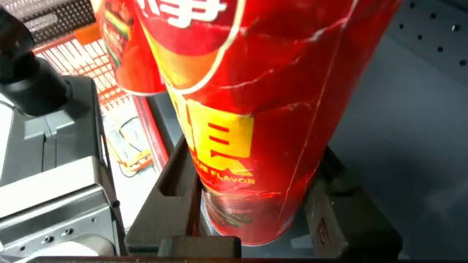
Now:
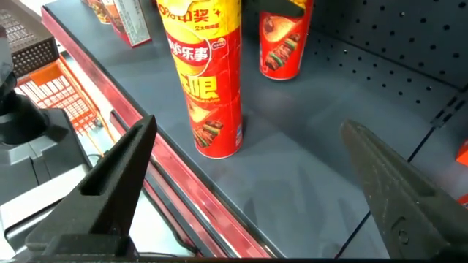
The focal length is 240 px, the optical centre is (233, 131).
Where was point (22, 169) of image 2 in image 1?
[33, 146]
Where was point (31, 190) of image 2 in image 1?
[31, 176]
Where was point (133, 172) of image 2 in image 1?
on the gripper
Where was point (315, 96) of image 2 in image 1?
[442, 145]
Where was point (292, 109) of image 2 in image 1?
[394, 161]
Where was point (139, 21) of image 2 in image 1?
out of view
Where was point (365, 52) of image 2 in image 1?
out of view
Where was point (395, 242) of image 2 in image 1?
on the gripper
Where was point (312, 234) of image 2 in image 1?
out of view
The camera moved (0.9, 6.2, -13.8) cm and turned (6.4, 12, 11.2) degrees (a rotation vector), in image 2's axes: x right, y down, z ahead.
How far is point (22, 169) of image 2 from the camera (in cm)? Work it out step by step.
Match in image 1: (33, 146)
Lens distortion: small
Without the rotation = (33, 146) rotated by (-6.4, -12, -11.2) degrees = (-67, 235)
Shift in x = -67 - 22 = -89 px
Pixels from centre = -67 - 233 = -300 px
Depth = (focal length * move right - pixels from centre * move ahead) / shift = (240 * 0.9 - (-300) * (-13.8)) / (-89) = (216 - 4140) / (-89) = -3924 / (-89) = 44.1 cm
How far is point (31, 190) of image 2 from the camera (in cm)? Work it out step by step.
Match in image 1: (31, 176)
Lens distortion: small
Without the rotation = (31, 176) rotated by (-6.4, -12, -11.2) degrees = (-67, 276)
Shift in x = -67 - 31 = -98 px
Pixels from centre = -67 - 233 = -300 px
Depth = (focal length * move right - pixels from centre * move ahead) / shift = (240 * 0.9 - (-300) * (-13.8)) / (-98) = (216 - 4140) / (-98) = -3924 / (-98) = 40.0 cm
